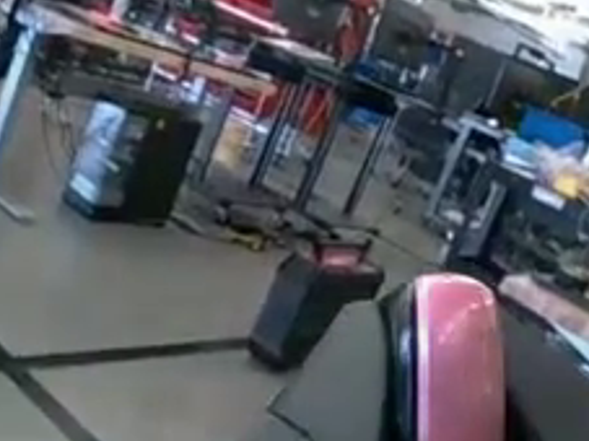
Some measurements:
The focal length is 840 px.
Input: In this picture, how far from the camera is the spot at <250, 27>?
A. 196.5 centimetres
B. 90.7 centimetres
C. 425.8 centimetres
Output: C
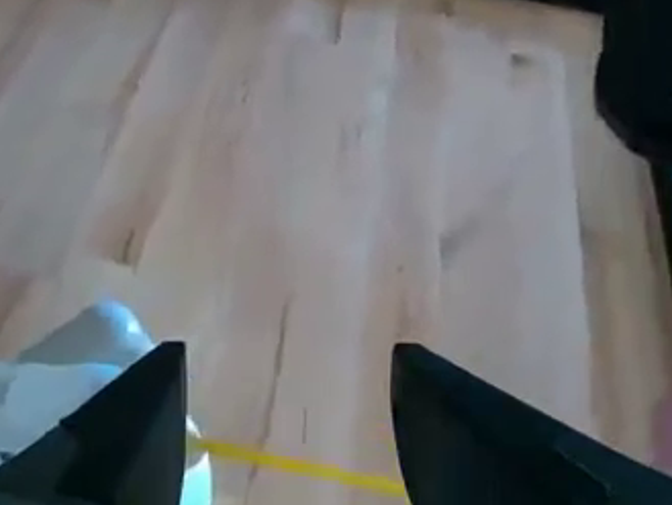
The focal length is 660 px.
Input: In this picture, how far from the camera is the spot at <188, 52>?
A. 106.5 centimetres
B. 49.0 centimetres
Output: B
